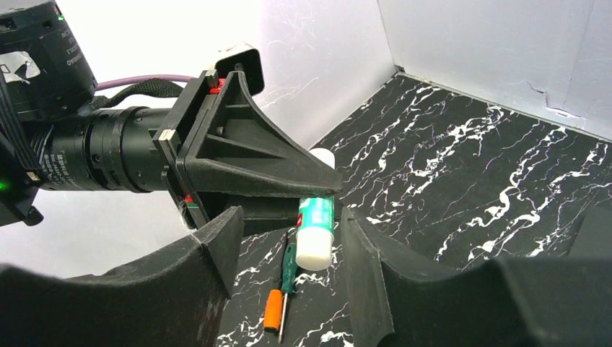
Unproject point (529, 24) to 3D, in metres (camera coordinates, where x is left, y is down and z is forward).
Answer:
(-0.348, -0.238, 0.483)

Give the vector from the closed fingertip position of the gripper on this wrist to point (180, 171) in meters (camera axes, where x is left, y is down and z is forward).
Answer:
(0.057, -0.020, 0.011)

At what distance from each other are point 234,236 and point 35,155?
0.520ft

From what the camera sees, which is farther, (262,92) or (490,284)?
(262,92)

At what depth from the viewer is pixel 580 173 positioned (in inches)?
18.22

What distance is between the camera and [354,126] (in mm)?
732

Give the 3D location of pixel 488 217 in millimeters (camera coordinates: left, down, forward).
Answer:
(-280, 62, 478)

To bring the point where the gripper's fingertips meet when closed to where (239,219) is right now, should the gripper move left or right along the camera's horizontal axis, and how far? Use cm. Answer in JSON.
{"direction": "left", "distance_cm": 2.3}

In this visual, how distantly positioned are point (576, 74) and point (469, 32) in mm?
188

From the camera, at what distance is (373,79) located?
31.78 inches

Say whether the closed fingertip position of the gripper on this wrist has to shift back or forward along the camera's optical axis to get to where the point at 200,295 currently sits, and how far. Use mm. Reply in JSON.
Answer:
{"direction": "back", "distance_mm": 60}

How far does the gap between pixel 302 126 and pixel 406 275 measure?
71.3 centimetres

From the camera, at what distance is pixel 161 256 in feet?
0.286

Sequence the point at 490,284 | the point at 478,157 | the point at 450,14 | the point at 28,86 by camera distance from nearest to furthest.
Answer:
the point at 490,284 → the point at 28,86 → the point at 478,157 → the point at 450,14

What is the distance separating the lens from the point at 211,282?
3.91 inches

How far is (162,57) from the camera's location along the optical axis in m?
0.534

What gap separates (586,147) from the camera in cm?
48.3

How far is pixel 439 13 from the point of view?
0.605 meters

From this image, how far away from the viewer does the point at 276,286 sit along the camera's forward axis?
0.545 meters

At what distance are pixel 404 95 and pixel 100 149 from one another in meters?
0.668

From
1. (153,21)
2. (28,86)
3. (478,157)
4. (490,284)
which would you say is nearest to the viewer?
(490,284)

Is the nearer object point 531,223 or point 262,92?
point 531,223

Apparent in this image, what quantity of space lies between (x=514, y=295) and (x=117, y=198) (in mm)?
695

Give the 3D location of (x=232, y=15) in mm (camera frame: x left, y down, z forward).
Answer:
(135, -291, 563)

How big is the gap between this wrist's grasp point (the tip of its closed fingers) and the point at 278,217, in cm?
3.9

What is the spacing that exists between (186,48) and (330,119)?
36.3 centimetres

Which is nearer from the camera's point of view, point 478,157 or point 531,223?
point 531,223
